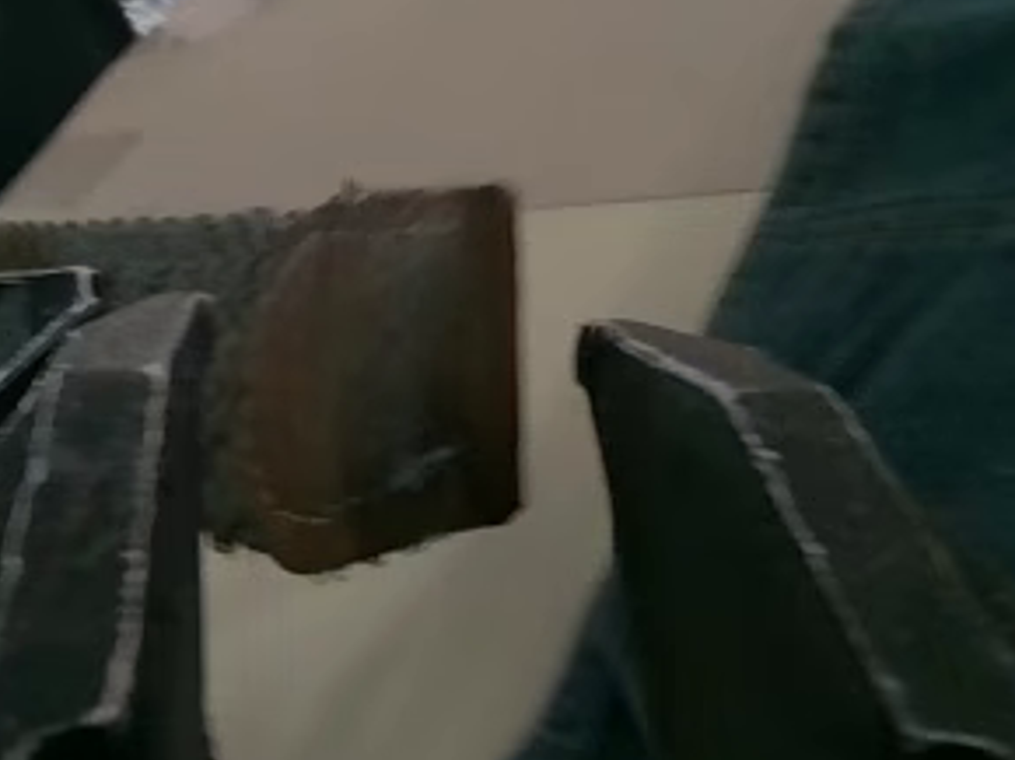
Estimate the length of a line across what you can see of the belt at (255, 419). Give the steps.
Physical size: about 3.4 cm
Edge pixels: (238, 214), (267, 556)
Apparent size = sqrt((267 - 238)^2 + (556 - 214)^2) = 343 px
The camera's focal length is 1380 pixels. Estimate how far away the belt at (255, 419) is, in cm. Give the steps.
Depth = focal length * physical size / apparent size = 1380 * 3.4 / 343 = 13.7 cm
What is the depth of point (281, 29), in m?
0.70
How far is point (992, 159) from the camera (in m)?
0.29
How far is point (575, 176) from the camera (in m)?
0.41
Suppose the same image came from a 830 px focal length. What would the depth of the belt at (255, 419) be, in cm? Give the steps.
Depth = focal length * physical size / apparent size = 830 * 3.4 / 343 = 8.2 cm
